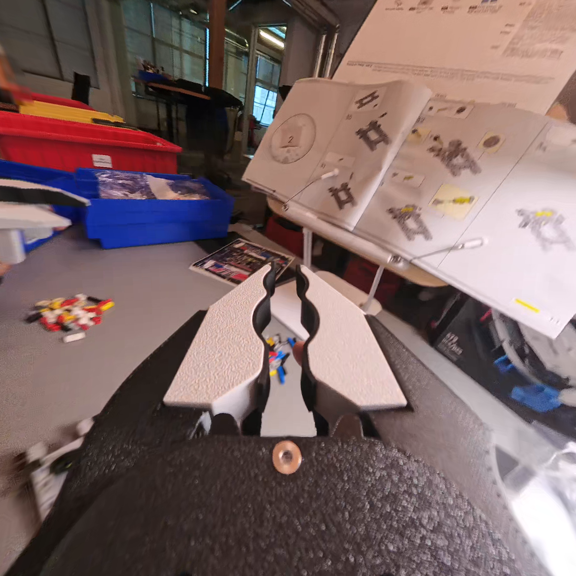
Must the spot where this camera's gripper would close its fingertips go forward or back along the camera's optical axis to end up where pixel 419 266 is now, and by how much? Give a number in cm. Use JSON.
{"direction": "forward", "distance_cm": 14.1}

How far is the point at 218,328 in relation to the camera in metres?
0.09

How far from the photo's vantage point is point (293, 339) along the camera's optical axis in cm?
37.7

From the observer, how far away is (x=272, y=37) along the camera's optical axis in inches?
195.56

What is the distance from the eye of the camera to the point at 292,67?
434.5 centimetres

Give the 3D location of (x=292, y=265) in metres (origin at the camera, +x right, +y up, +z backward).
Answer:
(0.011, 0.053, -0.584)

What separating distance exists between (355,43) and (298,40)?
540.5 cm

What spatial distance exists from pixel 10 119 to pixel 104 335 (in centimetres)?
80.7

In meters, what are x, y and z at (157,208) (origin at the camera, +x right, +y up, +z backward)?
(-0.261, 0.159, -0.482)

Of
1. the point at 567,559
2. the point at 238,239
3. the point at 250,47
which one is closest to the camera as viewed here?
the point at 567,559

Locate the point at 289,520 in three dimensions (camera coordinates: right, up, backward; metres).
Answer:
(0.000, -0.040, -0.042)

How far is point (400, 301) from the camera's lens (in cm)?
54.6

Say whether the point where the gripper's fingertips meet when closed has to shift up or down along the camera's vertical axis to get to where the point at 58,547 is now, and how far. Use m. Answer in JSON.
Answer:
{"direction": "down", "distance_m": 0.058}

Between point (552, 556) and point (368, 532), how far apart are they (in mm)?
329

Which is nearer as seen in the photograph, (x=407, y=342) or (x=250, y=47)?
(x=407, y=342)

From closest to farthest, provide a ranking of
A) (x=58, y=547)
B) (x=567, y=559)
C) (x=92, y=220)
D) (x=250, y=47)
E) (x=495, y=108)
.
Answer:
(x=58, y=547)
(x=567, y=559)
(x=495, y=108)
(x=92, y=220)
(x=250, y=47)

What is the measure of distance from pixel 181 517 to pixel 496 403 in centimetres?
47.5

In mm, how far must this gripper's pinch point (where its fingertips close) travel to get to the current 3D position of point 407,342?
370

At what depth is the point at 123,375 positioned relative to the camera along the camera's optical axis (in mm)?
278

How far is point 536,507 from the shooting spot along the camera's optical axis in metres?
0.23

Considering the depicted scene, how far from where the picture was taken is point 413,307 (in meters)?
0.51

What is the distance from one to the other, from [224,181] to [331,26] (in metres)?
3.16

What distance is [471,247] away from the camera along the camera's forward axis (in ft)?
0.91

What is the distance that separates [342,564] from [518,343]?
426 millimetres

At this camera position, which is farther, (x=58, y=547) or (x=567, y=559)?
(x=567, y=559)

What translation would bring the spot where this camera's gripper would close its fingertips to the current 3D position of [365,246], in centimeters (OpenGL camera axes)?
(10.3, 4.1, -16.8)

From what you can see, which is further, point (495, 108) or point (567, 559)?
point (495, 108)
